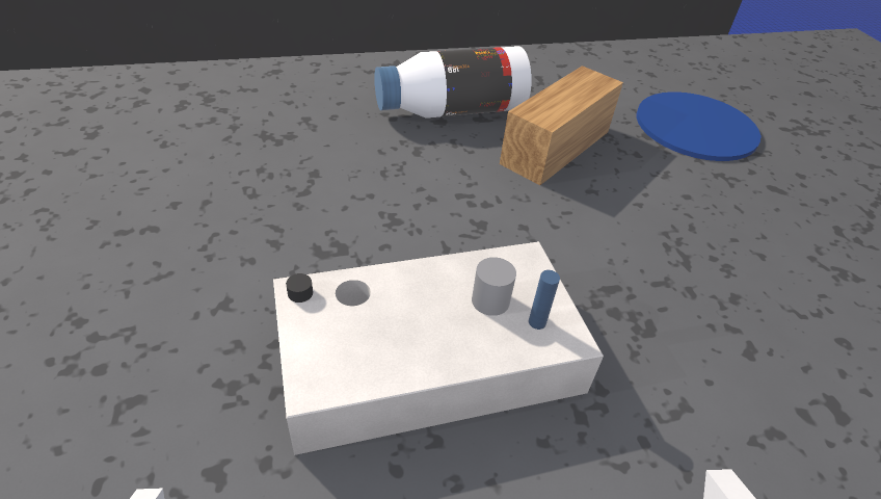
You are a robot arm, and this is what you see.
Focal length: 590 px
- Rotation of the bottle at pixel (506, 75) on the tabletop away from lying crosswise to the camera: 16°
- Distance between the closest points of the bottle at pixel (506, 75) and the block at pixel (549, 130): 1.9cm
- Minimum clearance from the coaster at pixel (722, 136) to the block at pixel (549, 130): 2.9cm
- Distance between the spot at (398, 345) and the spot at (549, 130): 18.1cm
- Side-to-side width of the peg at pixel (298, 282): 1.1cm
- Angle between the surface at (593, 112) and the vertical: 0°
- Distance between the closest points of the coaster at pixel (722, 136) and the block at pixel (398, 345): 18.4cm
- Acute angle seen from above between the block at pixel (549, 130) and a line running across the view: 50°
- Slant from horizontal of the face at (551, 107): 0°
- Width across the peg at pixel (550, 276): 0.8cm
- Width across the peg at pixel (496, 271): 1.8cm
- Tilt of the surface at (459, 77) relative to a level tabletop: 52°
